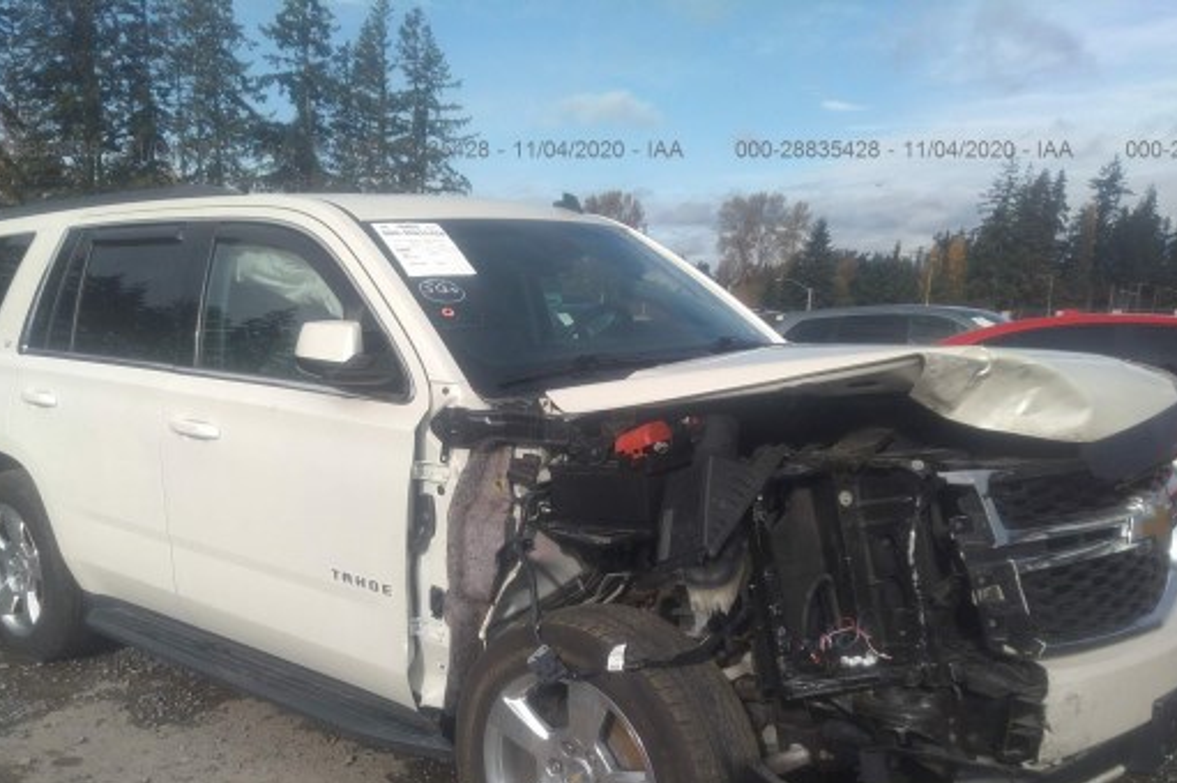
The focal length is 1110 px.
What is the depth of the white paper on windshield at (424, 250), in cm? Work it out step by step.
Edges: (371, 226), (476, 274)
Actual size ≈ 37.9 cm
Size in pixels = √((476 - 371)² + (274 - 226)²) = 115 px
Depth = focal length × actual size / size in pixels = 1110 × 37.9 / 115 = 365.8 cm
